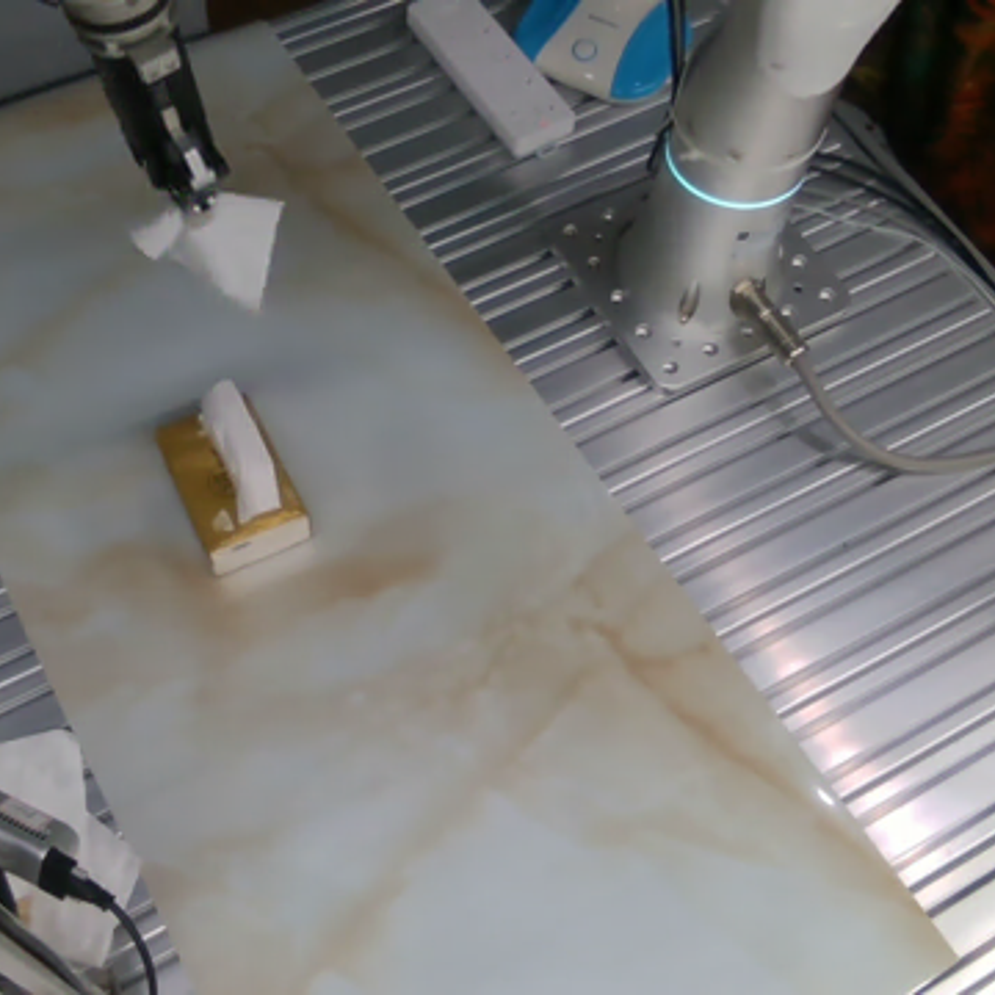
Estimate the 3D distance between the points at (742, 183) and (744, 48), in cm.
13.5
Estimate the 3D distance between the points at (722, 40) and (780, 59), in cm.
5.6
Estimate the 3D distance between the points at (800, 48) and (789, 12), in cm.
4.1
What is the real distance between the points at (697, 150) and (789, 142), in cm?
7.3
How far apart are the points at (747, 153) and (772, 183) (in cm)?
5.0
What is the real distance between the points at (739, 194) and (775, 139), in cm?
6.6
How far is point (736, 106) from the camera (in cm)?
99.4
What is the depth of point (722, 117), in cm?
101.0
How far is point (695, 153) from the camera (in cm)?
105.7
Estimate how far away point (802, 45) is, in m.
0.919
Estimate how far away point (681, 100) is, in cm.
104.6
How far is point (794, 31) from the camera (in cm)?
90.3
